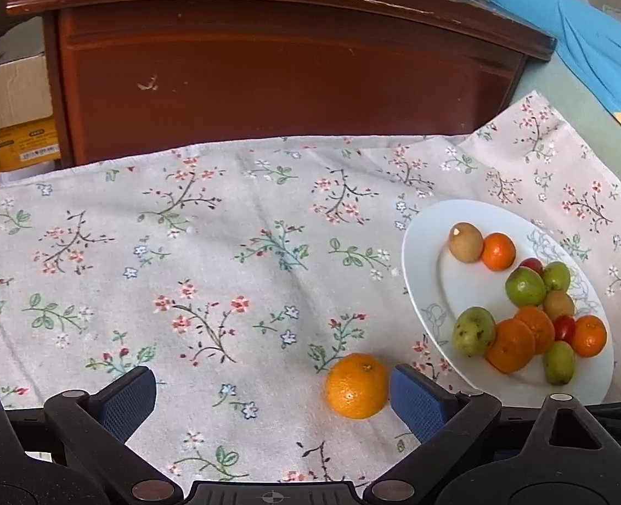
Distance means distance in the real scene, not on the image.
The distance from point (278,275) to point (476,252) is 0.152m.
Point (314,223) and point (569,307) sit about 0.210m from each other.
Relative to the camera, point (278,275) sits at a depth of 0.258m.
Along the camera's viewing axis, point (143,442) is 0.171m out.
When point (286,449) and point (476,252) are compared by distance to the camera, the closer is point (286,449).
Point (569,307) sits 0.268m from the camera.
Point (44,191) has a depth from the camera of 0.258m.
